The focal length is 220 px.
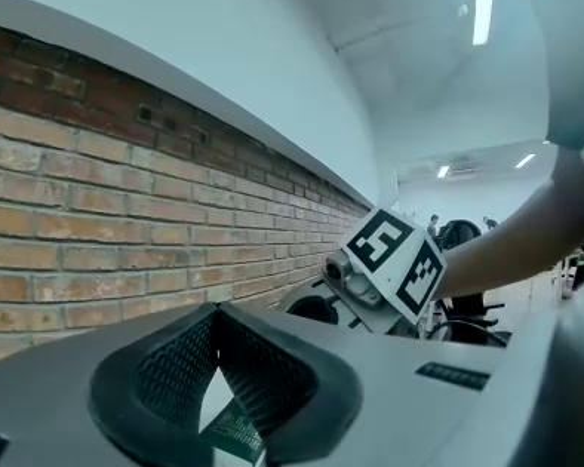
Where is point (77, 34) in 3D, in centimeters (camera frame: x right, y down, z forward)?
(-34.3, -33.9, 16.9)

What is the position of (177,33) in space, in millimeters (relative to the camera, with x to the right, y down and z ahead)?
(-218, -430, 317)

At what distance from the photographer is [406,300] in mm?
189

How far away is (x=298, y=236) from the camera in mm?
1104

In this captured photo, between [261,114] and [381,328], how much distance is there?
0.61m

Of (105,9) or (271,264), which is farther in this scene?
(271,264)

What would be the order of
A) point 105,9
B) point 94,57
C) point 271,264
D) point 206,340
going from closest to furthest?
point 206,340 < point 105,9 < point 94,57 < point 271,264

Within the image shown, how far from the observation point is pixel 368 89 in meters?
2.79

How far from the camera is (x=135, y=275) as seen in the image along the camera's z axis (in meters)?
0.41

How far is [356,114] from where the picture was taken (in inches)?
80.52

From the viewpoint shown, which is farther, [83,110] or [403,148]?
[403,148]

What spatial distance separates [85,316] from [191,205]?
1.200ft

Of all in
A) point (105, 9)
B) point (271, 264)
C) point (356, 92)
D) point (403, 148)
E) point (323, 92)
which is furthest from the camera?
point (403, 148)

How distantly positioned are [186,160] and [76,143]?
28.0cm

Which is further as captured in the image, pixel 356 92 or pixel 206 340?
pixel 356 92

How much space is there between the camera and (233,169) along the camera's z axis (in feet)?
2.27

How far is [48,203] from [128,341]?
16.11 inches

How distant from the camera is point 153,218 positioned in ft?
1.45

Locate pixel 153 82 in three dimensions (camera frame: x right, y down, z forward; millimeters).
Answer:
(-291, -336, 357)

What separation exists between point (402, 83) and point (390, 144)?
2.810 ft

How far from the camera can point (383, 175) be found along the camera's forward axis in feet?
9.99

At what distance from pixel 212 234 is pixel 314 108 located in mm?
806

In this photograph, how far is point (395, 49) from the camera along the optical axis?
206.9cm
